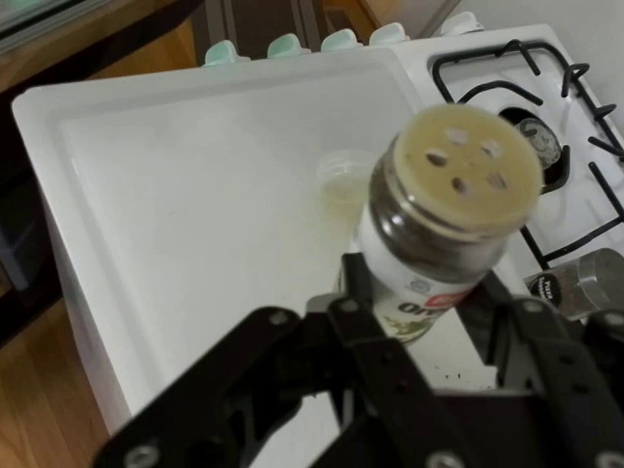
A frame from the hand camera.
spatial distance the jar at [424, 250] to the surface at [25, 374]: 46.4 inches
sensor-to-jar at [424, 250] distance: 4.9 inches
distant one of the surface at [285, 161], the surface at [480, 129]: the surface at [285, 161]
